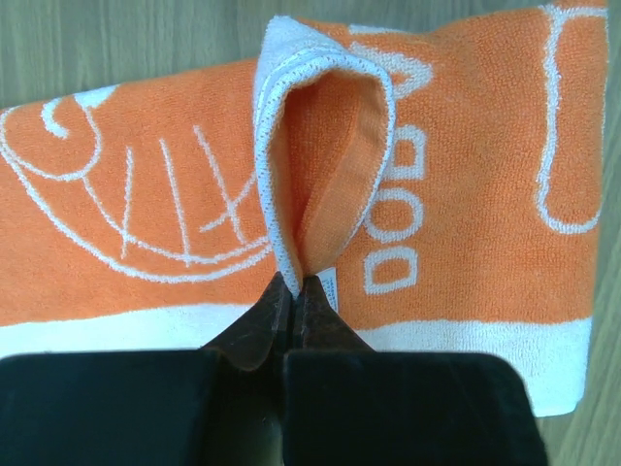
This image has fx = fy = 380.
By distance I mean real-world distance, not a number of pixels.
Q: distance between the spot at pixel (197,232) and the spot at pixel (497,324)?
About 15.9 cm.
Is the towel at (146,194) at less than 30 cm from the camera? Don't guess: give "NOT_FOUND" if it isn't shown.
Yes.
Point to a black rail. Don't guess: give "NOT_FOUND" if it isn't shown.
NOT_FOUND
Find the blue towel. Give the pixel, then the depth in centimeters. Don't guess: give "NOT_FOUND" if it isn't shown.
NOT_FOUND
